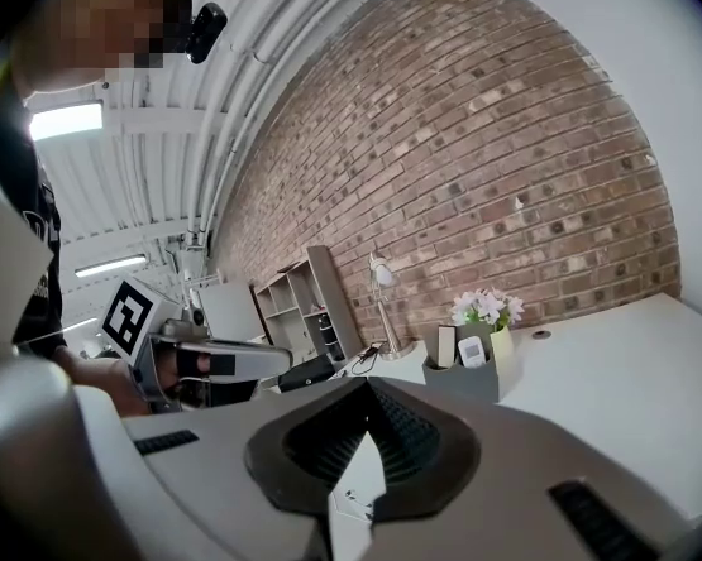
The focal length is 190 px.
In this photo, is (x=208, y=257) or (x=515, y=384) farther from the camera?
(x=208, y=257)

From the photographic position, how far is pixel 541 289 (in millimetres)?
434

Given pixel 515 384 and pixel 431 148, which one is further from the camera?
pixel 431 148

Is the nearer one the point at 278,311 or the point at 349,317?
the point at 349,317

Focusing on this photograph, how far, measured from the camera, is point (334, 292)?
3.226 feet

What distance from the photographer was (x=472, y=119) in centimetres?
44.7

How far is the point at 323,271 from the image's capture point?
96.8cm

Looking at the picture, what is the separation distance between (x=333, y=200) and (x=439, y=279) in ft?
2.106

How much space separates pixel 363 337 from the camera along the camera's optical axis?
1.011m

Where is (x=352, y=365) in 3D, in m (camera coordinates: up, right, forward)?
(-0.370, 0.002, 0.784)

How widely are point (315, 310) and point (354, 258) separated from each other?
15.85 inches

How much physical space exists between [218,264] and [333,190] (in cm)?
314.9

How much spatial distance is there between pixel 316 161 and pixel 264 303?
3.819 feet

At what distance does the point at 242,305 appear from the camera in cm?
177.3

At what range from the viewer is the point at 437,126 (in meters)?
0.531

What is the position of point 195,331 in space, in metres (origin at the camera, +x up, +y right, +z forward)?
(-0.054, -0.170, 0.174)

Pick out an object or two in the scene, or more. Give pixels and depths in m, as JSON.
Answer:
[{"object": "holder", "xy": [466, 380], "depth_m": 0.336}]

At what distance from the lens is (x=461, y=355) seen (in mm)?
374
